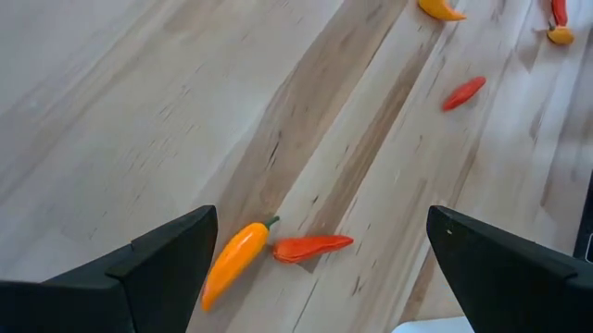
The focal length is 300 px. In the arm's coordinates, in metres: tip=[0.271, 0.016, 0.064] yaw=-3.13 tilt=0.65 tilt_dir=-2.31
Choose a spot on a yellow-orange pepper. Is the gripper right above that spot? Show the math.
Yellow-orange pepper: at (239, 252)
Where the gripper would land: (256, 214)
Gap right in the image ≈ -0.012 m
Gap up in the image ≈ -0.020 m
Image right, in the arm's axes = (cos(yaw), sin(yaw)) = (cos(-3.13), sin(-3.13)) = (-1.000, -0.012)
Image up, in the arm's axes = (-sin(yaw), cos(yaw)) = (0.012, -1.000)
Move = gap right × image right + gap up × image up = -0.012 × (-1.000, -0.012) + (-0.020) × (0.012, -1.000) = (0.012, 0.020) m
New position = tip + move = (0.271, 0.016) + (0.012, 0.020) = (0.283, 0.036) m
Length of the move = √(0.012² + 0.020²) = 0.023 m
Lined up (within 0.02 m)? 0.023 ≥ 0.02, so no
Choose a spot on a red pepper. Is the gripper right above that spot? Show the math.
Red pepper: at (464, 92)
Where the gripper would land: (256, 214)
Gap right in the image ≈ 0.190 m
Gap up in the image ≈ 0.103 m
Image right, in the arm's axes = (cos(yaw), sin(yaw)) = (cos(-3.13), sin(-3.13)) = (-1.000, -0.012)
Image up, in the arm's axes = (-sin(yaw), cos(yaw)) = (0.012, -1.000)
Move = gap right × image right + gap up × image up = 0.190 × (-1.000, -0.012) + 0.103 × (0.012, -1.000) = (-0.189, -0.105) m
New position = tip + move = (0.271, 0.016) + (-0.189, -0.105) = (0.082, -0.089) m
Length of the move = √((-0.189)² + (-0.105)²) = 0.216 m
Lined up (within 0.02 m)? 0.216 ≥ 0.02, so no
